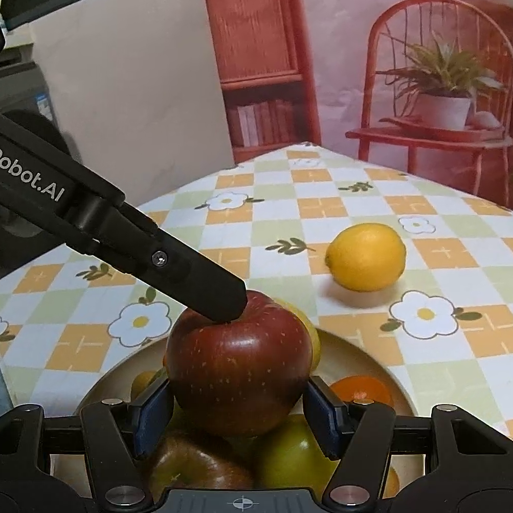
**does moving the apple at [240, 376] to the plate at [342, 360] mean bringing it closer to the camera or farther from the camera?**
Farther.

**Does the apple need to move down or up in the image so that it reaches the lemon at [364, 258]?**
Up.

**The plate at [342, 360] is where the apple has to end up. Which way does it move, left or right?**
Right.

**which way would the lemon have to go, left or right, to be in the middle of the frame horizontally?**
Left.

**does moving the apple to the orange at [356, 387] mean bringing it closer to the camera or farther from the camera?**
Farther.

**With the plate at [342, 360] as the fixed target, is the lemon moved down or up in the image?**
Down.

